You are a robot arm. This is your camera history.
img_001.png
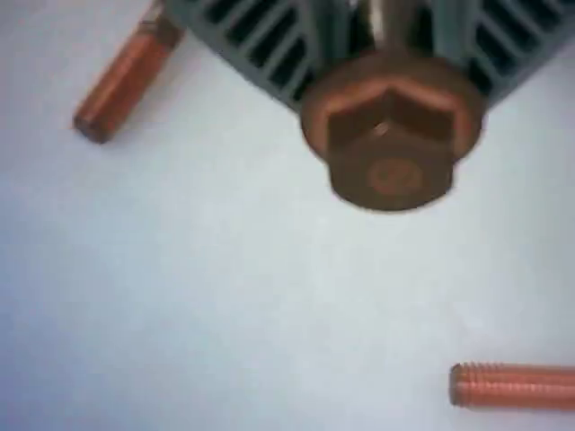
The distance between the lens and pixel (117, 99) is 17.9 cm.
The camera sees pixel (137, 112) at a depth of 19.5 cm.
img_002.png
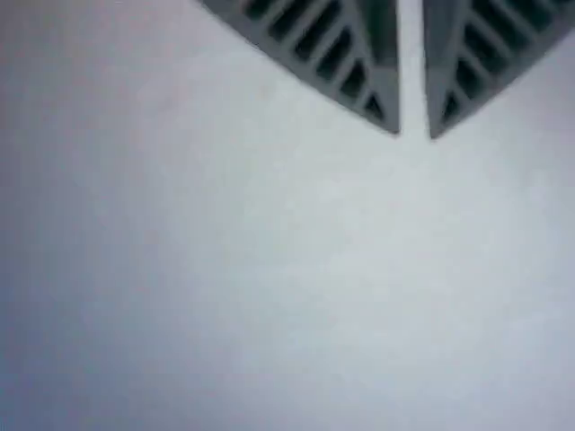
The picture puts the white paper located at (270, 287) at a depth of 18.1 cm.
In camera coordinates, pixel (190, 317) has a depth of 17.2 cm.
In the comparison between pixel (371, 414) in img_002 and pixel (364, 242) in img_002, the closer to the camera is pixel (371, 414) in img_002.
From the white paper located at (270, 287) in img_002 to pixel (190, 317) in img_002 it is 3.7 cm.
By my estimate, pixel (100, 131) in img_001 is 18.3 cm from the camera.
